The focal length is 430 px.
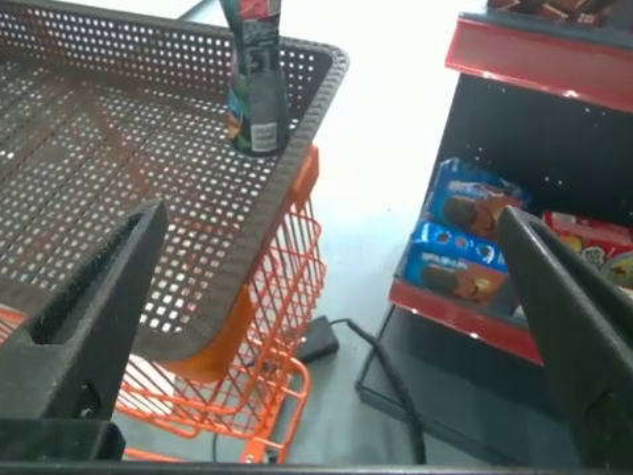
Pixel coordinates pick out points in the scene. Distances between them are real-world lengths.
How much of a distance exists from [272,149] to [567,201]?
0.44m

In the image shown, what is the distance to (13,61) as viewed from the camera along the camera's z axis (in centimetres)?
52.7

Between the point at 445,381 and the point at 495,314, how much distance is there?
29.2cm

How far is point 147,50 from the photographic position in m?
0.47

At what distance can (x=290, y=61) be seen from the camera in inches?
17.13

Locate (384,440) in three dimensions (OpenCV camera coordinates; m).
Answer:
(0.129, 0.384, 0.821)

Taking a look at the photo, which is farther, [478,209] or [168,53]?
[478,209]

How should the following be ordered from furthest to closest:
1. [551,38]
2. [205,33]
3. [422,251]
[422,251], [205,33], [551,38]

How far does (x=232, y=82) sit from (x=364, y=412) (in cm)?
70.1

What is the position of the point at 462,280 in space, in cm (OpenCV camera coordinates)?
(19.7, 5.8, 59.5)

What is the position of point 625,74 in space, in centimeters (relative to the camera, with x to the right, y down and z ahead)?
(22.8, -12.0, 33.0)

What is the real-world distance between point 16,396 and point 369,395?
2.752 ft

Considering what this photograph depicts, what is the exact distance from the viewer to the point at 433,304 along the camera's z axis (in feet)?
2.06

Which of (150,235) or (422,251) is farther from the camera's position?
(422,251)

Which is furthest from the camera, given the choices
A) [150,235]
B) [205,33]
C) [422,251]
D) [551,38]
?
[422,251]

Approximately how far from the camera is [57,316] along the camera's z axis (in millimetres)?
84

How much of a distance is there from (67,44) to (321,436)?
752mm

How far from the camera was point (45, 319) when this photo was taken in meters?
0.08

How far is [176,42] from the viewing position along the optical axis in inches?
18.09

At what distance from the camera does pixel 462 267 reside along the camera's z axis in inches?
22.89

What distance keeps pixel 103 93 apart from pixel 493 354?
0.82 meters

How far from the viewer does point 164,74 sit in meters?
0.48

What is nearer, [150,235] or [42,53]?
[150,235]
